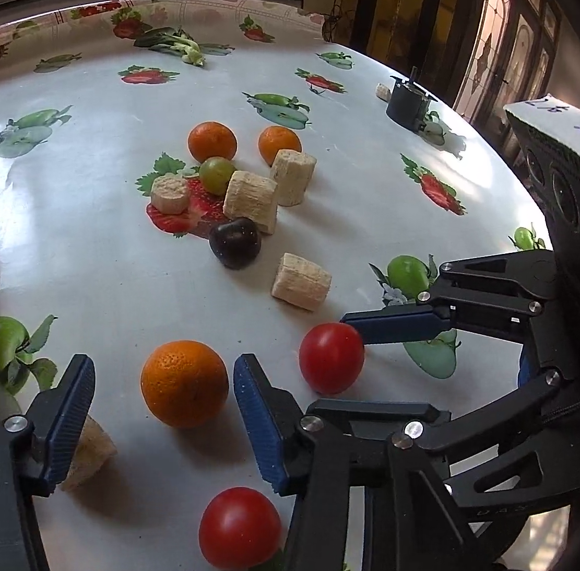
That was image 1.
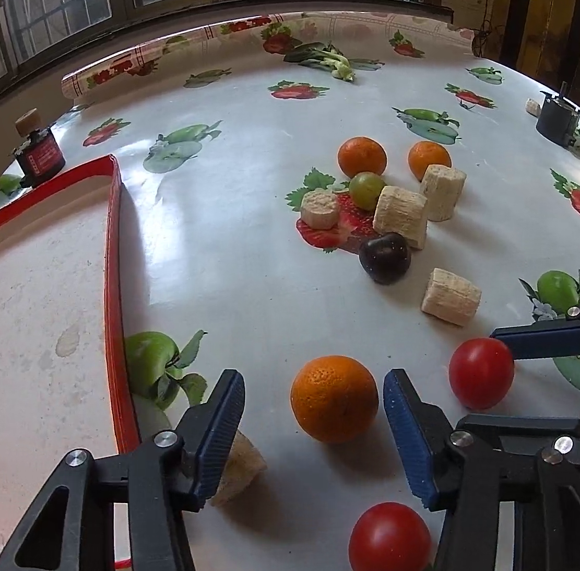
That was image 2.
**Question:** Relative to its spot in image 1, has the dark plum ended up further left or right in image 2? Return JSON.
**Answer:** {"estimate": "right"}

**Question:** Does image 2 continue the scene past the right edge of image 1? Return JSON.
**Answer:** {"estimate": "no"}

